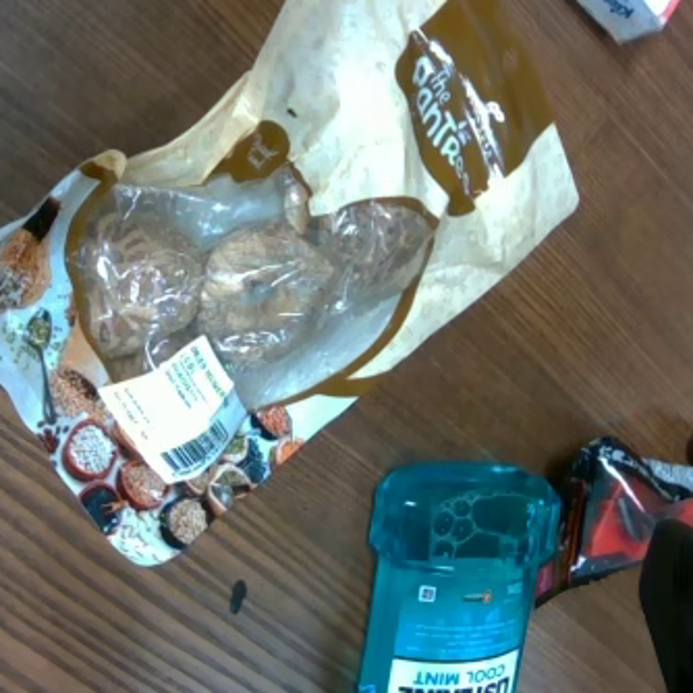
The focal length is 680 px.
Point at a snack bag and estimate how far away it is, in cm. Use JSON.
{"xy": [235, 266], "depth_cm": 21.1}
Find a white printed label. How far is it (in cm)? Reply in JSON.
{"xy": [175, 405], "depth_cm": 21.7}
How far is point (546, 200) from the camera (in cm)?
27.7
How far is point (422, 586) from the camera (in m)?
0.256
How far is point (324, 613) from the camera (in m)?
0.276
